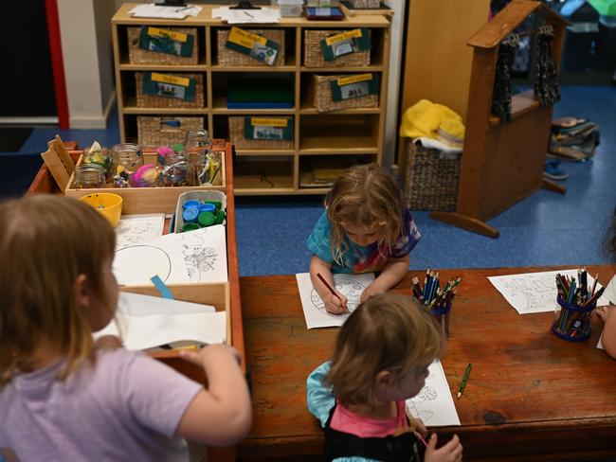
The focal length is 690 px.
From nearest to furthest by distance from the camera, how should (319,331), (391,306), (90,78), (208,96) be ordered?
(391,306), (319,331), (208,96), (90,78)

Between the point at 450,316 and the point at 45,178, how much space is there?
1.30 meters

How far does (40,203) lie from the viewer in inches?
38.8

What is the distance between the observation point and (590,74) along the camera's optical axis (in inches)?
255

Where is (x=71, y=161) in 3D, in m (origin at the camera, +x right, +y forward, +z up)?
(-0.78, 2.28, 0.23)

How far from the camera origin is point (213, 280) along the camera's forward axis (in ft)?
5.72

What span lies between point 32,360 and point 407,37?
336 centimetres

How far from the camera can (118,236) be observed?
6.66 ft

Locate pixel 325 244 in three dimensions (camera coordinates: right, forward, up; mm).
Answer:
(50, 1966, -39)

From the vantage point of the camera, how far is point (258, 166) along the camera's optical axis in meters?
4.27

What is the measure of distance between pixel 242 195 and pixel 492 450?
2677mm

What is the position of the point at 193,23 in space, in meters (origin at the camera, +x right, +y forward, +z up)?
(-0.59, 3.59, 1.07)

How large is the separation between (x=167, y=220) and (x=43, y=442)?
45.6 inches

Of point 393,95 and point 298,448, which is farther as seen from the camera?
point 393,95

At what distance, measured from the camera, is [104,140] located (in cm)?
482

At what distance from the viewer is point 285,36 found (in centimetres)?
399

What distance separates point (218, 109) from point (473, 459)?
8.61 feet

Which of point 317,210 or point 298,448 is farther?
point 317,210

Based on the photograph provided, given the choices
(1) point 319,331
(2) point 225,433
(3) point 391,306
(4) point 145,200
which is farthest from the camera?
(4) point 145,200

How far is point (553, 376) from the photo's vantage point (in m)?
1.63

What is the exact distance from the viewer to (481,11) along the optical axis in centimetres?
393

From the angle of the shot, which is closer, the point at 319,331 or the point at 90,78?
the point at 319,331

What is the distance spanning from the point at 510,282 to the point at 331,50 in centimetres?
205
